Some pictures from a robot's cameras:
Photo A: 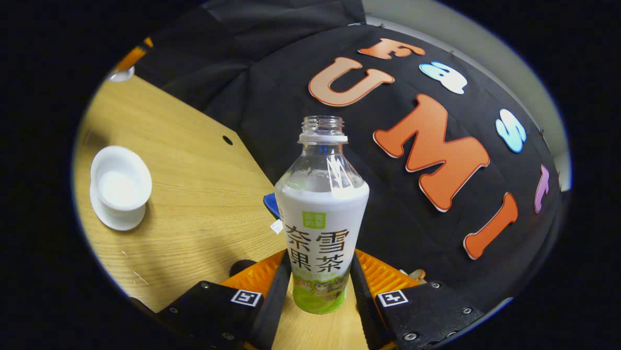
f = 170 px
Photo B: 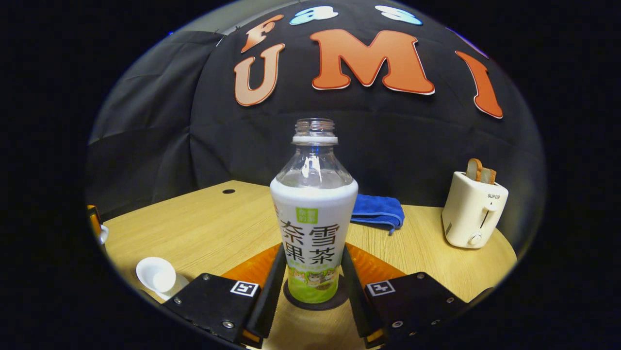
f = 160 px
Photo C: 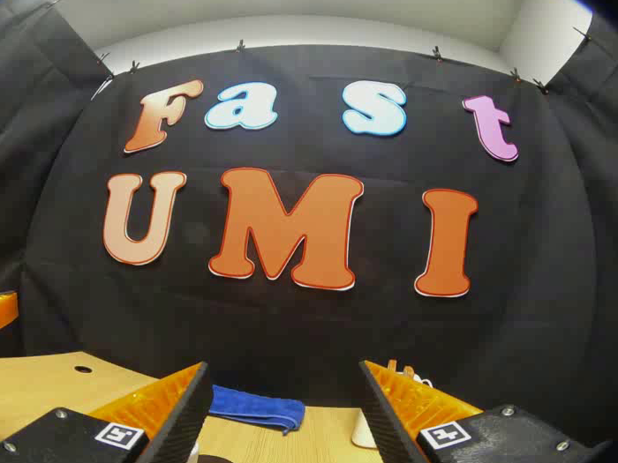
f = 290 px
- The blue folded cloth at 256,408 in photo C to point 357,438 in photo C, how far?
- Roughly 252 millimetres.
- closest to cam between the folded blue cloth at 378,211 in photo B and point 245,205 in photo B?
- The folded blue cloth at 378,211 in photo B.
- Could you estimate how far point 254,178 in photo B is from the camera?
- Roughly 634 millimetres.
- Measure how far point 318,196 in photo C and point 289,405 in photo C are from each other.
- Roughly 596 millimetres.
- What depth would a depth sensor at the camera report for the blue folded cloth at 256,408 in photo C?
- Roughly 527 millimetres.
